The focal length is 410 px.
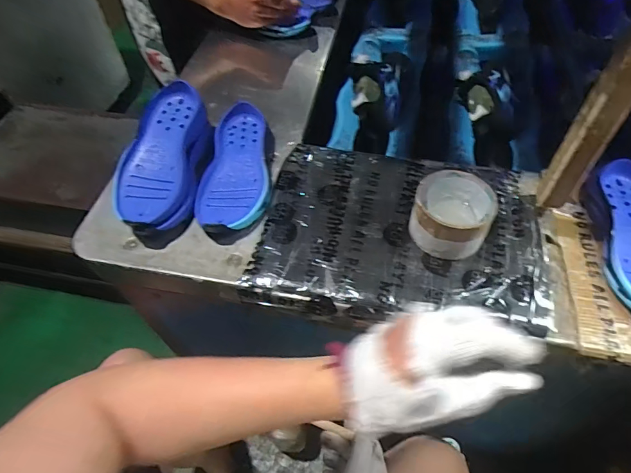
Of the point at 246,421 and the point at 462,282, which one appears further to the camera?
the point at 462,282

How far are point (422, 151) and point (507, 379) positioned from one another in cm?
100.8

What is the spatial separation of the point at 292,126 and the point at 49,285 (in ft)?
3.584

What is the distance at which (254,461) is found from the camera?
0.951 meters

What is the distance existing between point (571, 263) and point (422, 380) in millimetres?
283

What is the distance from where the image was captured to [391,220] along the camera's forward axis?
489mm

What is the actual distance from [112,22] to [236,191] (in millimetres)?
1360

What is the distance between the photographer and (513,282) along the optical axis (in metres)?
0.434

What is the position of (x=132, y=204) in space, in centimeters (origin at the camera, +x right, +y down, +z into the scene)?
(-21.4, -3.8, 48.1)

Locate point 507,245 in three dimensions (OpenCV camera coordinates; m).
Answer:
(0.214, 0.010, 0.460)

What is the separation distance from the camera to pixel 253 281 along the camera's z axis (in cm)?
45.1

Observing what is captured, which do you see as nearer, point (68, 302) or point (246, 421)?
point (246, 421)

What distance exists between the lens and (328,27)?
0.755 metres

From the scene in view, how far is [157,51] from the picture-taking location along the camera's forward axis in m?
0.981

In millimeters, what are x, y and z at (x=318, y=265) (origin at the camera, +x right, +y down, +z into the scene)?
(3, 32, 455)

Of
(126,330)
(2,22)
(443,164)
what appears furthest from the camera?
(126,330)

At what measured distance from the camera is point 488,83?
66.8cm

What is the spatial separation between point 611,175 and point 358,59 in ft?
1.328

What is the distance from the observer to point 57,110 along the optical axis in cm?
113.5

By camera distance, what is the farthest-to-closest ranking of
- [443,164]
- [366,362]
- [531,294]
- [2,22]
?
[2,22], [443,164], [531,294], [366,362]

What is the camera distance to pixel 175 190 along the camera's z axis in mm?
485

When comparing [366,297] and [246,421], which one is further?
[366,297]

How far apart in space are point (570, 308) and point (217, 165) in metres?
0.439
